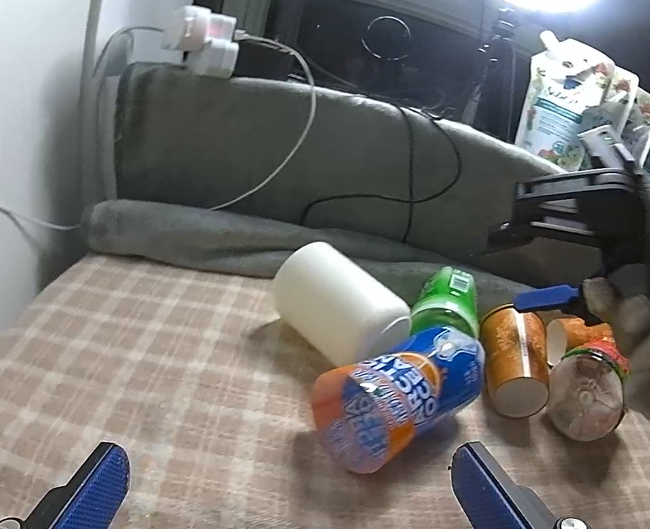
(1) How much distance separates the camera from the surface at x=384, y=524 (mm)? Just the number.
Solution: 181
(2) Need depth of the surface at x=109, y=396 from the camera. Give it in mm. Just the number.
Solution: 215
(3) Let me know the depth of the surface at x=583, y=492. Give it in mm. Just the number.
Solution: 223
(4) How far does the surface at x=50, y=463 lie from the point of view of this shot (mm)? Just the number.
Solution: 157
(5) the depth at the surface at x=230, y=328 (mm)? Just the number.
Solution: 309
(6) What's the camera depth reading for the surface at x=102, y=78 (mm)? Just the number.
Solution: 356
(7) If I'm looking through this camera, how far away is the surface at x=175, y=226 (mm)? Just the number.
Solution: 368
